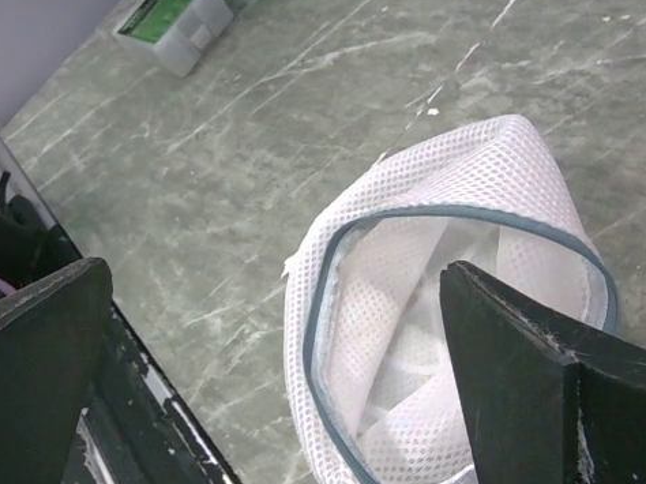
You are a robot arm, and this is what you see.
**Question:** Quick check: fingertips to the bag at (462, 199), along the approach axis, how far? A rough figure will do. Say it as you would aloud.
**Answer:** Eighty-six millimetres.

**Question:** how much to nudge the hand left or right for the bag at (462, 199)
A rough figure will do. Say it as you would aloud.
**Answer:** Right seventy-eight millimetres.

